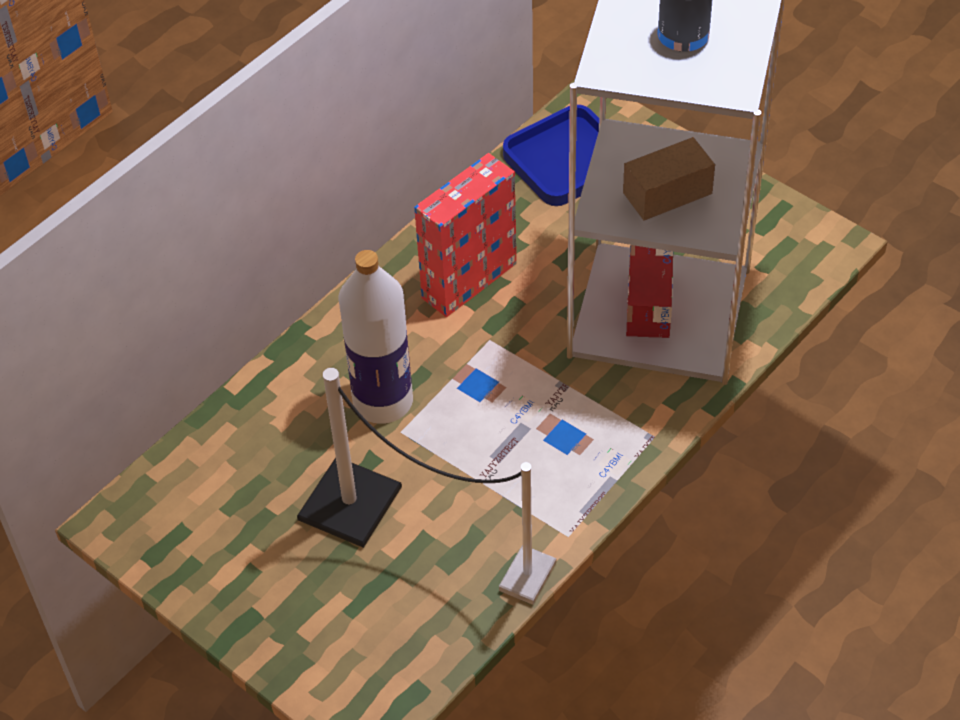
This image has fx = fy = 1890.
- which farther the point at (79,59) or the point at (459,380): The point at (79,59)
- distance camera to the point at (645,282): 2.75 meters
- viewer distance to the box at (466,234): 2.73 meters
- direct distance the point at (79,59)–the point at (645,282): 1.65 meters
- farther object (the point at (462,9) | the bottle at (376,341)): The point at (462,9)
